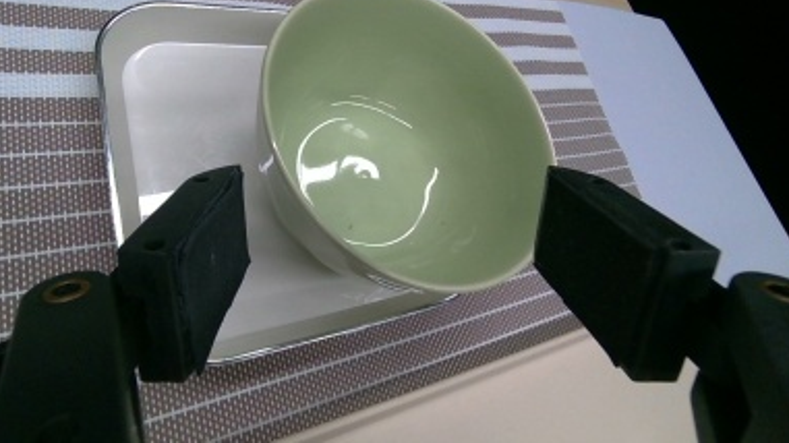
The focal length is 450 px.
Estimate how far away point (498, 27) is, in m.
0.31
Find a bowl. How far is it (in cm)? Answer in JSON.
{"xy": [406, 150], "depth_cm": 22.9}
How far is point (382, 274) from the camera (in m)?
0.13
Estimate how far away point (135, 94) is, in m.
0.19
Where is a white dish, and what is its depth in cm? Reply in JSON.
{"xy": [181, 52], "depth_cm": 20.3}
